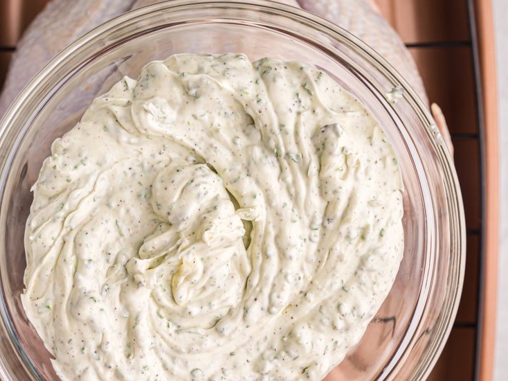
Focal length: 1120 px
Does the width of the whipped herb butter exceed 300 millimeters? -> no
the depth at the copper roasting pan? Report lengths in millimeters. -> 638 millimeters
